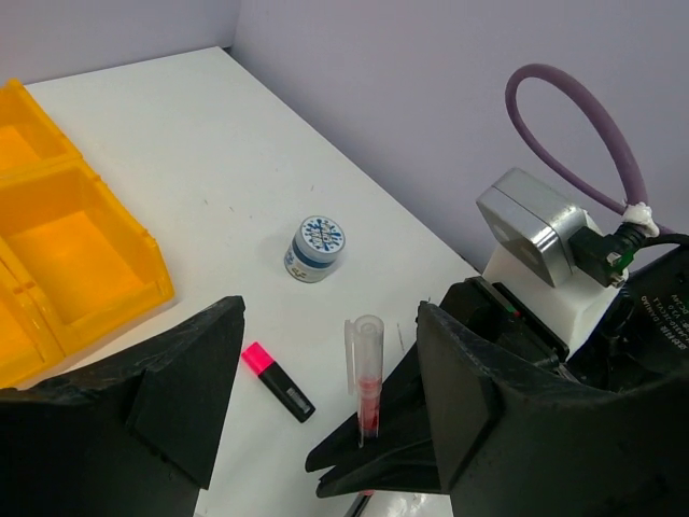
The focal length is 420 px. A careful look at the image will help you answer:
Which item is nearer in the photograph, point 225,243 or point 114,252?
point 114,252

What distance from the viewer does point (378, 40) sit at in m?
0.681

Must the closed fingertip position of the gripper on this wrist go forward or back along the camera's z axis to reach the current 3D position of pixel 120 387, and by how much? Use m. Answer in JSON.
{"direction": "back", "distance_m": 0.078}

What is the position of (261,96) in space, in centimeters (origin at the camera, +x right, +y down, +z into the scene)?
(-15.6, -31.1, 78.9)

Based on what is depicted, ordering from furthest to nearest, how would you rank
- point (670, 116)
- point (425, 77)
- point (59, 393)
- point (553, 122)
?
1. point (425, 77)
2. point (553, 122)
3. point (670, 116)
4. point (59, 393)

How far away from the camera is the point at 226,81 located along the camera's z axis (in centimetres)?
77.3

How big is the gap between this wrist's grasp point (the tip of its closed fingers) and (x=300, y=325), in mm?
403

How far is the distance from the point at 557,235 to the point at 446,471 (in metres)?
0.103

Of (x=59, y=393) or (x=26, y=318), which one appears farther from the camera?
(x=26, y=318)

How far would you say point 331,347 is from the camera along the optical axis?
1.782ft

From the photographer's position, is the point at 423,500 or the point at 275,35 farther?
the point at 275,35

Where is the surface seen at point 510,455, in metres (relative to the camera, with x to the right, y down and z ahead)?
(0.025, 0.029, 0.063)

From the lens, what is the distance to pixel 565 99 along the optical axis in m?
0.572

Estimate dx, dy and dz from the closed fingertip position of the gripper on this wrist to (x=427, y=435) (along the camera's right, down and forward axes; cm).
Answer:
(4.5, 6.4, 4.6)

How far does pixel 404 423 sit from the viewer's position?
7.93 inches

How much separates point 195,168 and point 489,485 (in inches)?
24.76

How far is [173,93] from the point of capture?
700 mm

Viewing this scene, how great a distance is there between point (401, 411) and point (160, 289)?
0.336m

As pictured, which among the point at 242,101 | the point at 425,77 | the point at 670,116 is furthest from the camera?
the point at 242,101

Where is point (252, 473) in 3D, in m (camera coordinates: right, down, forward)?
(-0.093, 0.213, 0.425)

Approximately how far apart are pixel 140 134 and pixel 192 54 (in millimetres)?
253

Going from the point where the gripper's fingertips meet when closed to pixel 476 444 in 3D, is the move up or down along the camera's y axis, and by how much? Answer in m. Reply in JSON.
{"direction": "down", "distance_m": 0.018}

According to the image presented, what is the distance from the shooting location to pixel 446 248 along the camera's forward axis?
74.7 centimetres

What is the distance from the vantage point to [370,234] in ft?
2.270

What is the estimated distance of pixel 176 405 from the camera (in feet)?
0.307

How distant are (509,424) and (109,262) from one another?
0.520 metres

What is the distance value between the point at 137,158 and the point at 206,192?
0.105 meters
